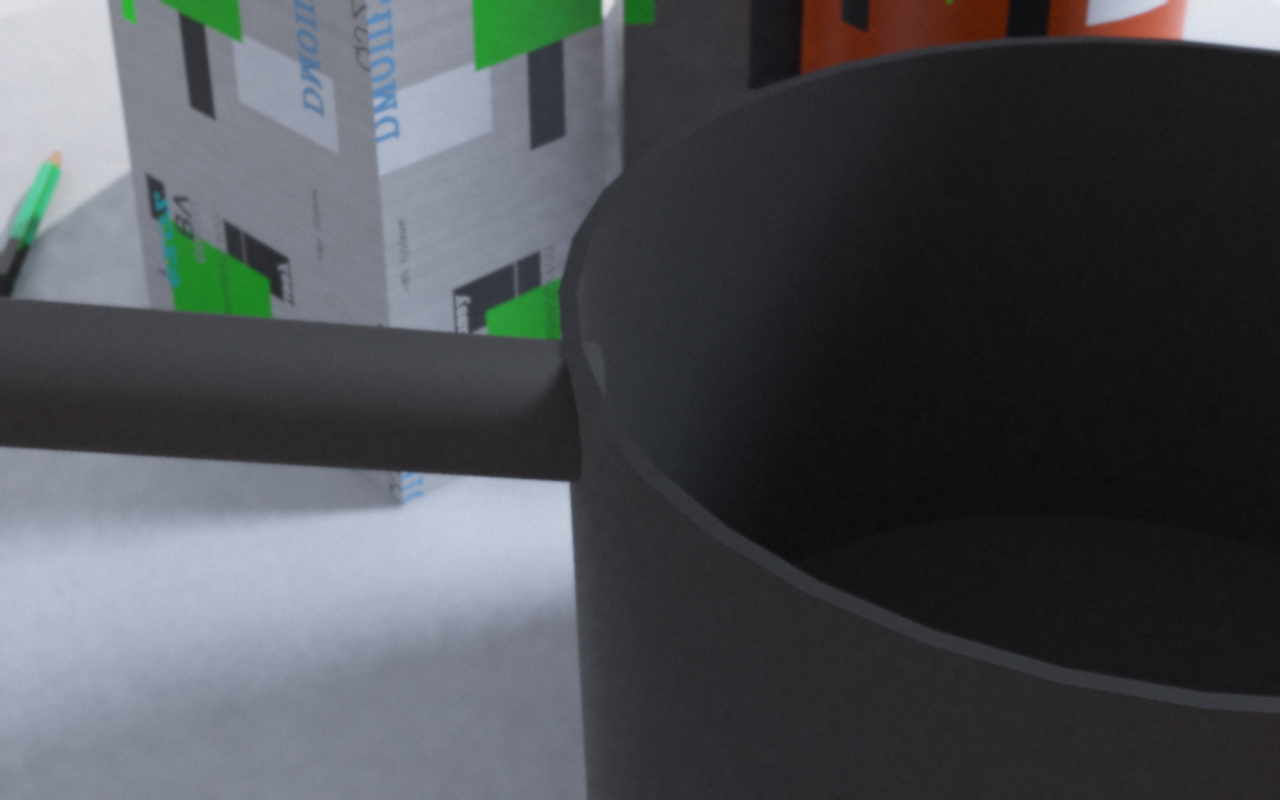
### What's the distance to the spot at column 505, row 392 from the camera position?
approximately 13.0 inches

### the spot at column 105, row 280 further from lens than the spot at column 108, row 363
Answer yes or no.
yes

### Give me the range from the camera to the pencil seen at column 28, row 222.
approximately 23.6 inches

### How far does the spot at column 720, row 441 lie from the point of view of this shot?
approximately 17.4 inches

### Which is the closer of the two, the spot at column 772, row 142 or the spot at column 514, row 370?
the spot at column 514, row 370

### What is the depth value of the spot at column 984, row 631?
approximately 18.0 inches

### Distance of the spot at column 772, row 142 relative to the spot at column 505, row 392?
approximately 4.3 inches

